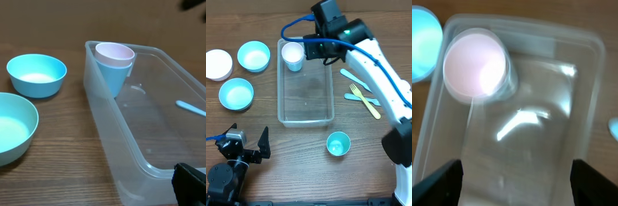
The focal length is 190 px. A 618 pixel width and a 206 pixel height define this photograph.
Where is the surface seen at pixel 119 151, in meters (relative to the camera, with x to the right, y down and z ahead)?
(0.020, 0.060, 0.234)

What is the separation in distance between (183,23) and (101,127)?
0.52 m

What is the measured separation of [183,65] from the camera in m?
0.69

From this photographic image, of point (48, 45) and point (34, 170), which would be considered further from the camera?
point (48, 45)

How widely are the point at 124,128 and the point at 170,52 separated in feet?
1.88

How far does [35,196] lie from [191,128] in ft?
0.93

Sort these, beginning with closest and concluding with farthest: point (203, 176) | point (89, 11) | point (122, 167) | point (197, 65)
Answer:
1. point (203, 176)
2. point (122, 167)
3. point (89, 11)
4. point (197, 65)

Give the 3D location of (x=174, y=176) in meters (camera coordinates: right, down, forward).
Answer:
(0.036, 0.038, 0.099)

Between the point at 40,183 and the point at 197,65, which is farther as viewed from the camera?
the point at 197,65

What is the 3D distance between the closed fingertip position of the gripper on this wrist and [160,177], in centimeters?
10.6

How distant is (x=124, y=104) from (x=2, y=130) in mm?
250

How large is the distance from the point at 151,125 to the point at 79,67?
24.9 centimetres

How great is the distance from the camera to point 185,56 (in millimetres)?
722

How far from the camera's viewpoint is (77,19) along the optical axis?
54.9 centimetres

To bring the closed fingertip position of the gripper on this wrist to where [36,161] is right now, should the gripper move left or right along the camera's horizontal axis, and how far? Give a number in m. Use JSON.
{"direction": "left", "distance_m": 0.084}

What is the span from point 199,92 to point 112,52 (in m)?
0.18

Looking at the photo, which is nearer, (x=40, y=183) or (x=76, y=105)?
(x=40, y=183)

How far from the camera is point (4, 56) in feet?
1.54

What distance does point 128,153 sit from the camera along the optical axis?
20.3cm

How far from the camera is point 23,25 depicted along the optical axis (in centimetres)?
51.9

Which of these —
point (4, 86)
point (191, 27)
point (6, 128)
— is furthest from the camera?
point (191, 27)

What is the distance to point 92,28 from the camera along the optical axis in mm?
576

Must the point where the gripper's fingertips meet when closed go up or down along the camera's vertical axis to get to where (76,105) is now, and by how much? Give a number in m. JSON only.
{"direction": "up", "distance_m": 0.029}

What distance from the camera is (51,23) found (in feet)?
1.76

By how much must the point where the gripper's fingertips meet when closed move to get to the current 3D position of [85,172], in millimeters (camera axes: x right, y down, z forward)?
(-15, 65, 169)

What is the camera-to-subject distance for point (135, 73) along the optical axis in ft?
1.55

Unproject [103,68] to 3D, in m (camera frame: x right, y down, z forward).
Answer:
(-0.001, -0.066, 0.356)
